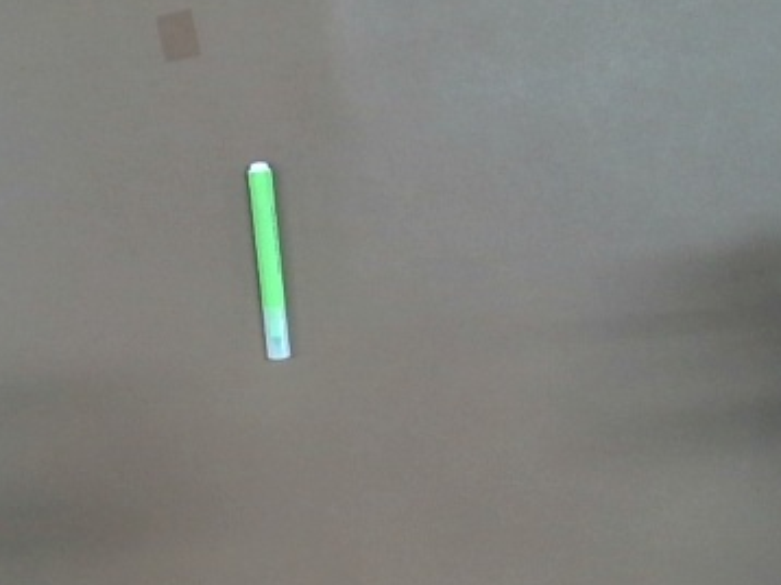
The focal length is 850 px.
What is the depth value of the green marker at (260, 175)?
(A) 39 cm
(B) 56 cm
(B) 56 cm

